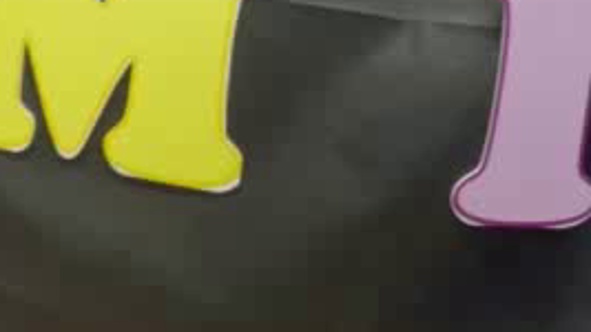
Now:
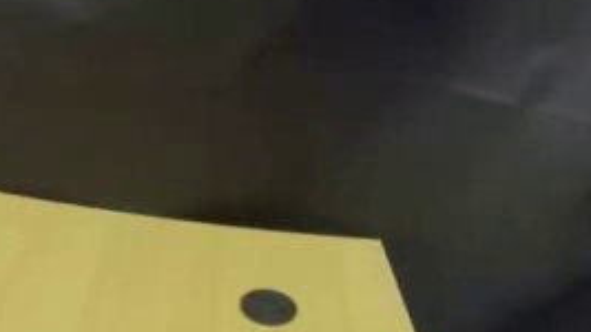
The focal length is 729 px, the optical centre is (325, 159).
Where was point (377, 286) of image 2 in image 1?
out of view
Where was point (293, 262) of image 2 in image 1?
out of view
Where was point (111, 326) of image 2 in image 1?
out of view
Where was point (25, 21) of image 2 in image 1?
[148, 294]
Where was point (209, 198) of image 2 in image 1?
out of view
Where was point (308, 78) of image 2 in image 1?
out of view
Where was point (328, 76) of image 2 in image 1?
out of view
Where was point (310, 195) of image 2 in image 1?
out of view
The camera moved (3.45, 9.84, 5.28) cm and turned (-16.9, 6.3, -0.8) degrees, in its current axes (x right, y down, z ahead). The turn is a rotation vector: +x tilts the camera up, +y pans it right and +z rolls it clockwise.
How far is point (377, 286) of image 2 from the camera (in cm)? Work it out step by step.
In image 1: out of view, so can't triangulate
Depth by eye ~ 78.1 cm
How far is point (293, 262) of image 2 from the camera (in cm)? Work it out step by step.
In image 1: out of view, so can't triangulate
Depth by eye ~ 79.5 cm
